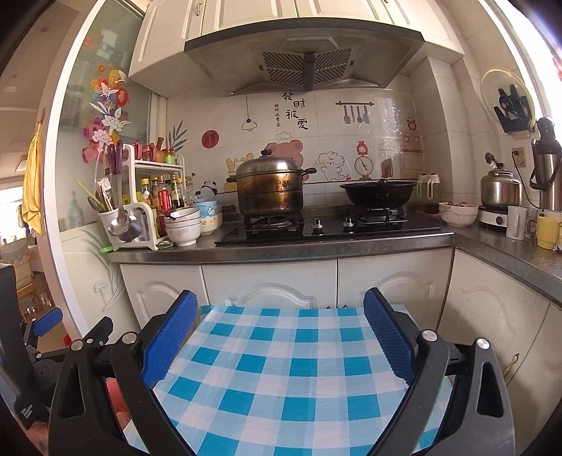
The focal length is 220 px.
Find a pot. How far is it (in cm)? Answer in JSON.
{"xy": [268, 181], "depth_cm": 72.9}
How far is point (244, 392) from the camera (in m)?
0.33
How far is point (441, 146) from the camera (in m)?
0.79
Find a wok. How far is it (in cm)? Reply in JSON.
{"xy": [383, 193], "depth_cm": 69.1}
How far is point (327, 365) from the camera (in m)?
0.39
